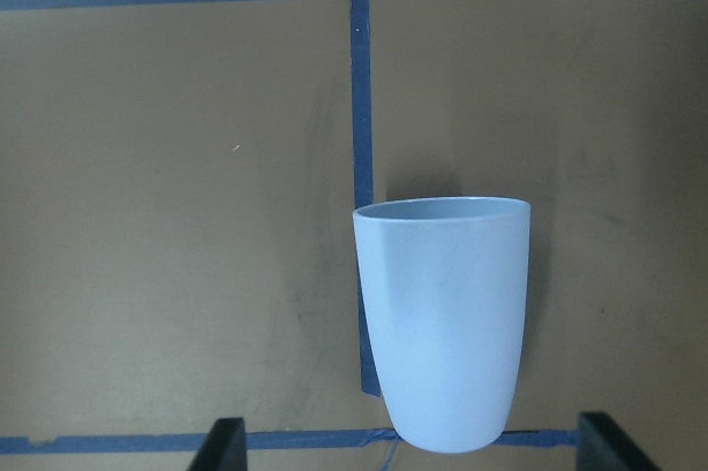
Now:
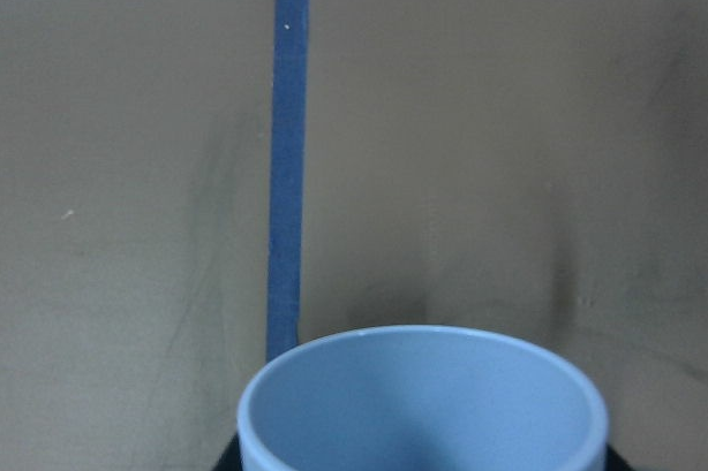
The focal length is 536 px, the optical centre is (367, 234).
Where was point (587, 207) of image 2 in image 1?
[540, 123]
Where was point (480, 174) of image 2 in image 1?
[475, 108]
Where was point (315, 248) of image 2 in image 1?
[381, 158]
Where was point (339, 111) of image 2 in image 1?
[390, 76]
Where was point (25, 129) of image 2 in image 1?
[210, 99]
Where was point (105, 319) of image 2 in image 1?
[260, 208]
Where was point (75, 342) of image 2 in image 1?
[243, 222]
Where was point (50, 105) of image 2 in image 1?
[223, 84]
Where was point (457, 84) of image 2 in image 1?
[458, 56]
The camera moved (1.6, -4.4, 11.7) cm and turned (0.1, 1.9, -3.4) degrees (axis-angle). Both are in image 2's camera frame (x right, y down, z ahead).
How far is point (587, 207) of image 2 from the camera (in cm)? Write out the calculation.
Match in image 1: (540, 123)
Lens distortion: small
Without the rotation = (540, 123) rotated by (-0.1, -1.9, 3.4) degrees = (527, 135)
Shift in y = 135 - 207 = -72 px
Pixels from centre = 135 - 234 = -99 px
Depth = (focal length * move down - pixels from centre * move ahead) / shift = (536 * (-4.4) - (-99) * 11.7) / (-72) = (-2358.4 - (-1158.3)) / (-72) = -1200.1 / (-72) = 16.7 cm
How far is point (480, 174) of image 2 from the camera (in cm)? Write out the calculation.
Match in image 1: (475, 108)
Lens distortion: small
Without the rotation = (475, 108) rotated by (-0.1, -1.9, 3.4) degrees = (464, 116)
Shift in y = 116 - 174 = -58 px
Pixels from centre = 116 - 234 = -118 px
Depth = (focal length * move down - pixels from centre * move ahead) / shift = (536 * (-4.4) - (-118) * 11.7) / (-58) = (-2358.4 - (-1380.6)) / (-58) = -977.8 / (-58) = 16.9 cm
